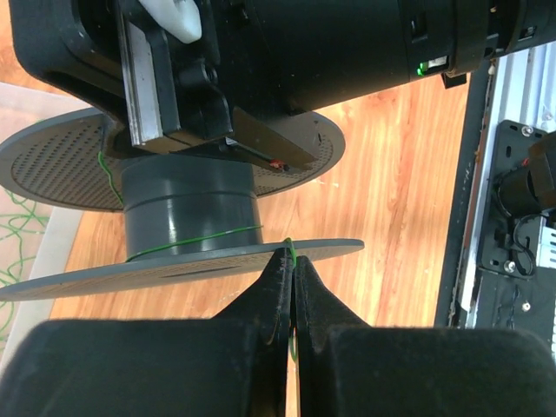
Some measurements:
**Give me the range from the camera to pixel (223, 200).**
It's 20.3 centimeters away.

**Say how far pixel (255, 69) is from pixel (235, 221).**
My estimate is 12.9 centimeters.

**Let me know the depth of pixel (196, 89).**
That's 6.7 centimeters.

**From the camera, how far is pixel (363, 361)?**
About 3.2 centimeters.

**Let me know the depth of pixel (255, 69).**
Approximately 8.4 centimeters.

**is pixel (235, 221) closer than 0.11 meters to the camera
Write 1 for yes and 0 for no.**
0

